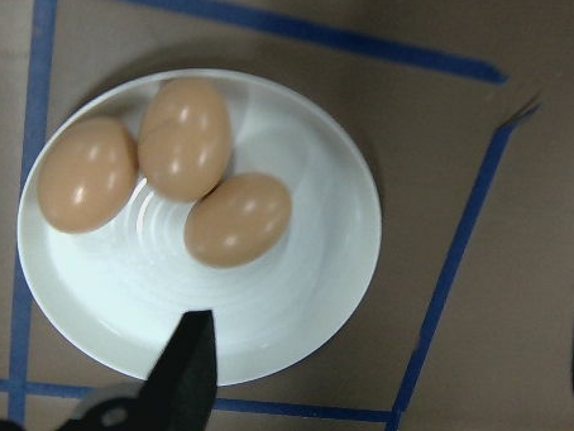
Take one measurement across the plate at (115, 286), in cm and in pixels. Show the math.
Physical size: about 18.6 cm
Edge pixels: (20, 211), (380, 240)
Apparent size = sqrt((380 - 20)^2 + (240 - 211)^2) = 361 px
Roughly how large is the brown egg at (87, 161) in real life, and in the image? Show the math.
Physical size: about 5.3 cm
Edge pixels: (87, 119), (87, 230)
Apparent size = 230 - 119 = 111 px
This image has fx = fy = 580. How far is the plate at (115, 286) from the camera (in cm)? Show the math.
Depth = focal length * physical size / apparent size = 580 * 18.6 / 361 = 29.9 cm
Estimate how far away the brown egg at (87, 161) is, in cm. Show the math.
Depth = focal length * physical size / apparent size = 580 * 5.3 / 111 = 27.7 cm
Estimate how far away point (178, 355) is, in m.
0.12
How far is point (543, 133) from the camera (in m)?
0.33
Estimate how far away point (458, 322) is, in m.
0.37
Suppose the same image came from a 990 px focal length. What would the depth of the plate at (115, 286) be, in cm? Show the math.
Depth = focal length * physical size / apparent size = 990 * 18.6 / 361 = 51.0 cm
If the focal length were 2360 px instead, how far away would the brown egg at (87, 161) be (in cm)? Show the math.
Depth = focal length * physical size / apparent size = 2360 * 5.3 / 111 = 112.7 cm
